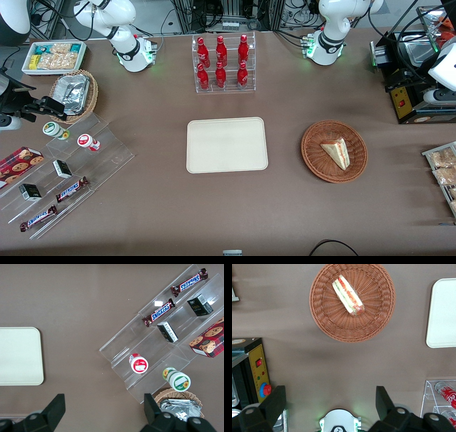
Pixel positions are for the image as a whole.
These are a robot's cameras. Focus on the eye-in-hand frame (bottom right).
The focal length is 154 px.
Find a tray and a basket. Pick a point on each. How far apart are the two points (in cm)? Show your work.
Tray: pixel (449, 313), depth ≈ 59.0 cm
Basket: pixel (330, 321), depth ≈ 58.6 cm
Offset across the image ≈ 46.0 cm
Depth offset = 59.0 - 58.6 = 0.4 cm
Distance = √(offset across the image² + depth offset²) = √(46.0² + 0.4²) = 46.0 cm
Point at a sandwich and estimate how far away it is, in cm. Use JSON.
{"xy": [348, 295], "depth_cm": 47.3}
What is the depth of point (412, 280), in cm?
55.4
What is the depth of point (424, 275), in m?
0.550
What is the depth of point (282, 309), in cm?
58.7
